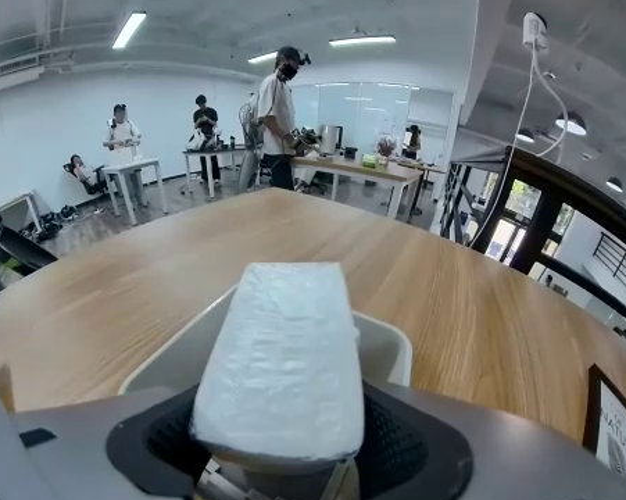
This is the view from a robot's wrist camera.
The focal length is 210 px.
**Question:** hey which is further back, the pack at <283, 347> or pixel <439, 134>
**Answer:** Pixel <439, 134>.

**Question:** camera to pixel <329, 397> longer than camera to pixel <379, 210>? Yes or no?
**Answer:** No.

**Question:** what depth is pixel <387, 109> at
Measure in m.
**Answer:** 4.00 meters.

**Question:** Judging from the image, how far is the pack at <283, 347> from pixel <379, 210> in m?
**Answer:** 3.52 meters.

